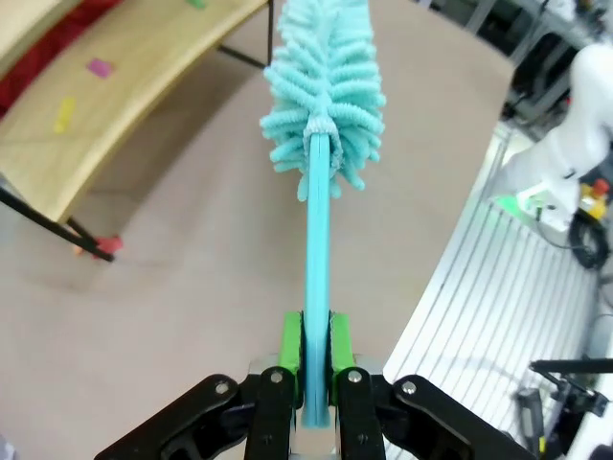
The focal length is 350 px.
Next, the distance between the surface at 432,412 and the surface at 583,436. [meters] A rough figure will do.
about 0.72 meters
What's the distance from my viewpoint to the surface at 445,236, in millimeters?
about 503 millimeters
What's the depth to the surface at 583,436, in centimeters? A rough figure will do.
about 46 centimeters
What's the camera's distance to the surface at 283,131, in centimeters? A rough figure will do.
about 18 centimeters
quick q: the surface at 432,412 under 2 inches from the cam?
no
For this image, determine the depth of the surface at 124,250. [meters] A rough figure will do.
about 0.44 meters
